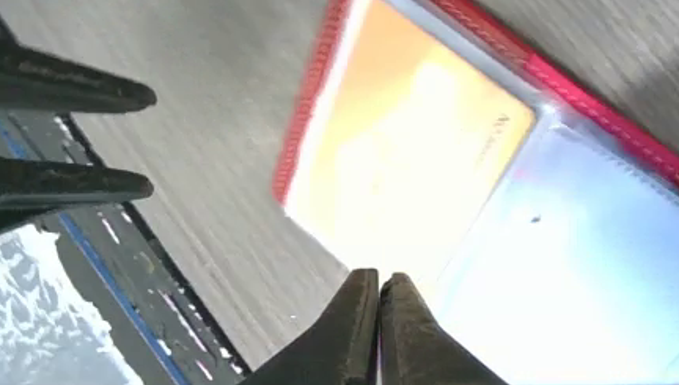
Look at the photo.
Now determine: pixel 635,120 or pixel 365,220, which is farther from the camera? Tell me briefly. Farther: pixel 365,220
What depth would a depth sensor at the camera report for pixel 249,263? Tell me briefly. Estimated at 11.2 inches.
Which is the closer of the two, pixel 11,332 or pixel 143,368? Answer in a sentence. That's pixel 143,368.
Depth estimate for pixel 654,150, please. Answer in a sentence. Pixel 654,150 sits about 5.8 inches away.
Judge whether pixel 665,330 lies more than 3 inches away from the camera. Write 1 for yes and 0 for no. 1
